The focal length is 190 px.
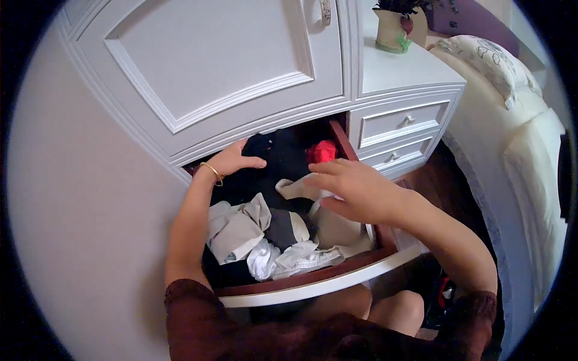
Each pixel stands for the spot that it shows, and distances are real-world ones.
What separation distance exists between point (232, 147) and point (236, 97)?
10.7cm

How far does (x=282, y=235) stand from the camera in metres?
0.36

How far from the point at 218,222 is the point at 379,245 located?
334mm

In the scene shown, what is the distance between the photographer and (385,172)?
0.77 m

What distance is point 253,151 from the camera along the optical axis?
1.248 ft

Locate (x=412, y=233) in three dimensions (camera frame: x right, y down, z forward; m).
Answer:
(0.149, 0.069, 0.181)

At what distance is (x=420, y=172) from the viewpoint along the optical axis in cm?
82.0

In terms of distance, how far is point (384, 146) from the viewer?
0.59 metres

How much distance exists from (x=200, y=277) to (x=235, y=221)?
0.14 m

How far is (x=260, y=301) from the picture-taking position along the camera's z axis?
0.25 meters

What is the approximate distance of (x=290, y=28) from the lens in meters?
0.24

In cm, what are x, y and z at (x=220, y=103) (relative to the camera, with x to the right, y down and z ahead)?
(-13.3, -14.0, 31.7)

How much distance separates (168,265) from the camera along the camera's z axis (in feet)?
0.82

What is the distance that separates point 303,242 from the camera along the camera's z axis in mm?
344

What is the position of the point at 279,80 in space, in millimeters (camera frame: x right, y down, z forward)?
(-20, -182, 316)
